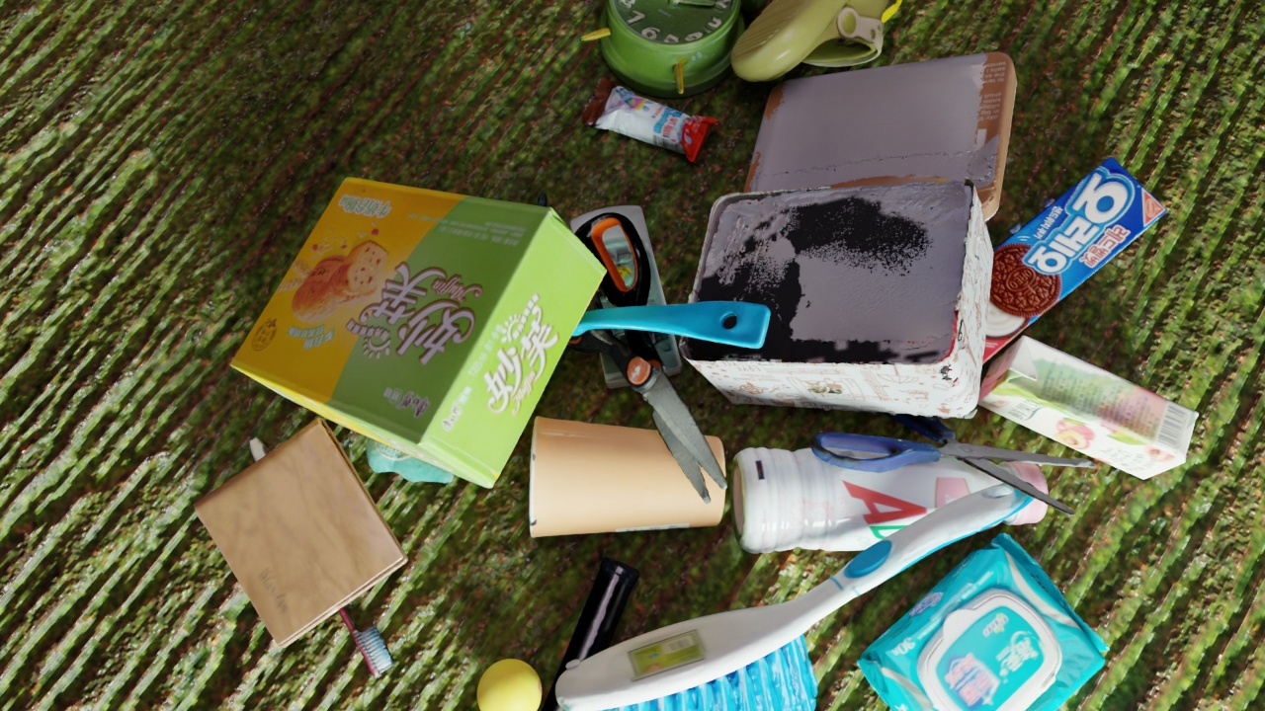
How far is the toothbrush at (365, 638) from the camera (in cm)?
60.9
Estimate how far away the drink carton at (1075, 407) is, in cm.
60.8
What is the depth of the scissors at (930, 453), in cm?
56.9
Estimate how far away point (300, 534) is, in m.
0.584
